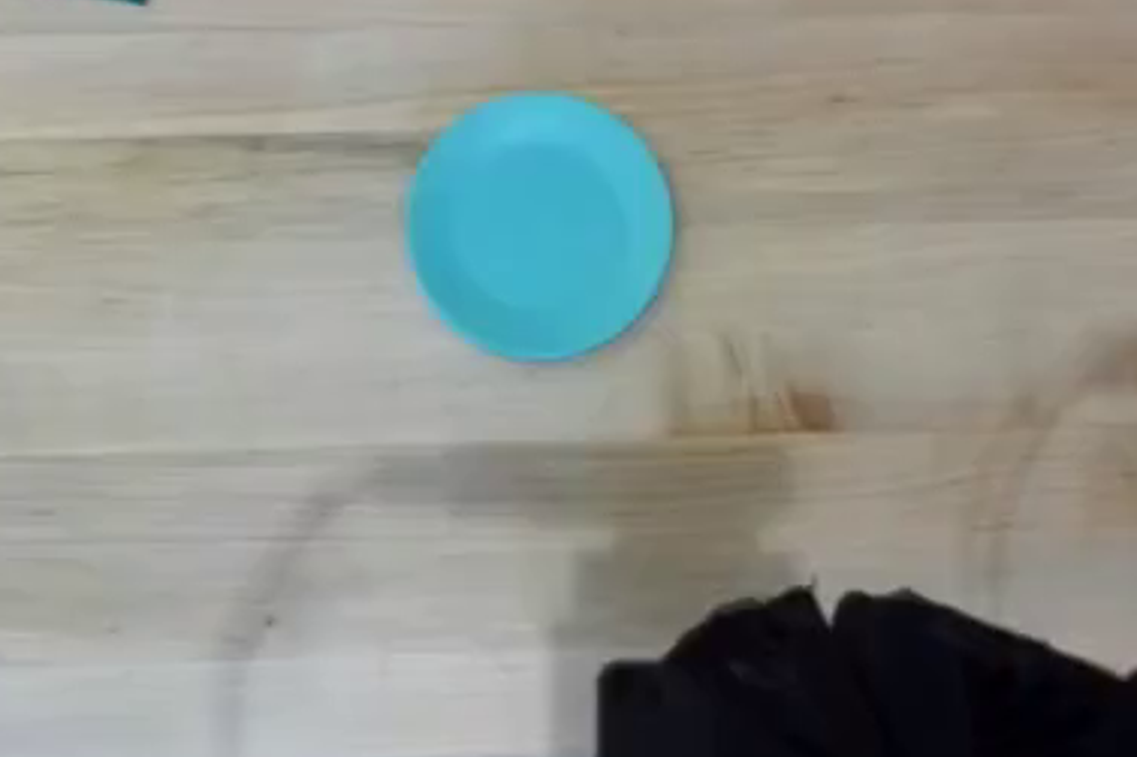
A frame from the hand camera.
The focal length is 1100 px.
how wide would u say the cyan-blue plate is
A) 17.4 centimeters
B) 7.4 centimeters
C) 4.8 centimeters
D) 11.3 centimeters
D)
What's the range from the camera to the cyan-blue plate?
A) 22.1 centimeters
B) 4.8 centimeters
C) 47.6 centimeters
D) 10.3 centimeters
C)
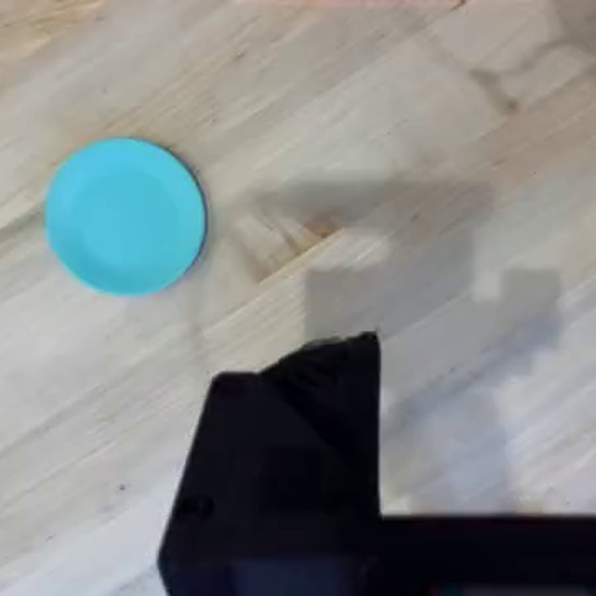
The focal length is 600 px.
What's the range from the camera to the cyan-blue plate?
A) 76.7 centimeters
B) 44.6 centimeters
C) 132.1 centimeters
B)
